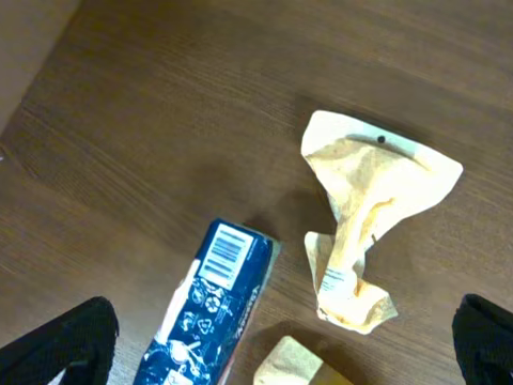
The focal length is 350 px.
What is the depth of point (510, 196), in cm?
34.1
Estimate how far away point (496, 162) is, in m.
0.35
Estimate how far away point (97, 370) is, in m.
0.09
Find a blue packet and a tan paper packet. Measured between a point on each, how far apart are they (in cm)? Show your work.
Blue packet: at (189, 353), depth ~ 26.9 cm
Tan paper packet: at (386, 176), depth ~ 30.6 cm
Gap in the image plane ~ 21.4 cm
Depth gap = 30.6 - 26.9 = 3.7 cm
Total distance = sqrt(gap in the image plane**2 + depth gap**2) = sqrt(21.4**2 + 3.7**2) = 21.7 cm
